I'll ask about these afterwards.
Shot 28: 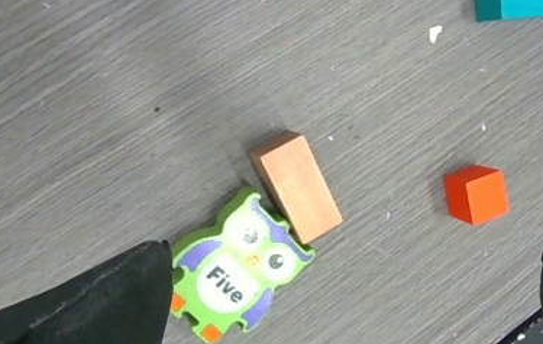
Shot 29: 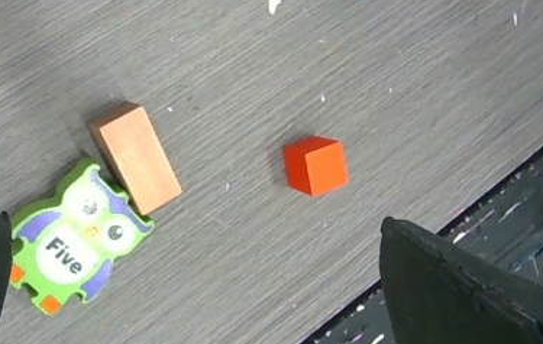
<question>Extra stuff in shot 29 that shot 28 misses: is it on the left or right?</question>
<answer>right</answer>
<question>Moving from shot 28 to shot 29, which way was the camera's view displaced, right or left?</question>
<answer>right</answer>
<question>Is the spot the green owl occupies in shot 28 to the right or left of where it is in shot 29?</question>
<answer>right</answer>
